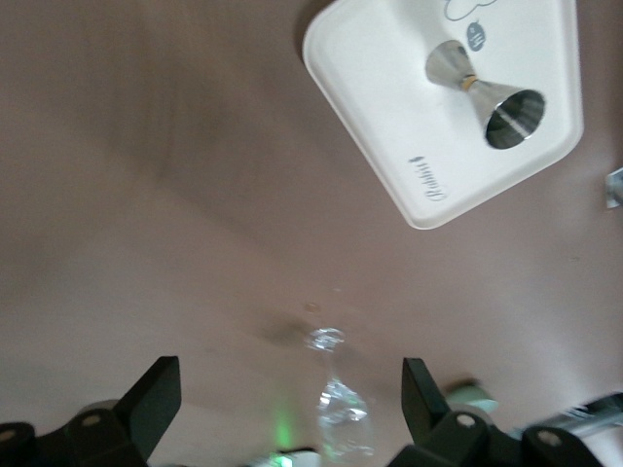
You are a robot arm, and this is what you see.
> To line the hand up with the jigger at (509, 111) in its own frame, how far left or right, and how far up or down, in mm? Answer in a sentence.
The sideways and vertical offset from the gripper's axis to the jigger at (509, 111) is 156mm to the right and 146mm up.
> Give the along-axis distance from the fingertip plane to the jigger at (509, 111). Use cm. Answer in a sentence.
Projected onto the approach axis, the distance from the fingertips to the jigger at (509, 111) comes to 12.9cm.
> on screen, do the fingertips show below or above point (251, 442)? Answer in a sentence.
The fingertips appear above point (251, 442) in the 2D image.
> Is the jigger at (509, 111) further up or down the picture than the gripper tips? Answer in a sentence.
The jigger at (509, 111) is further up in the picture.
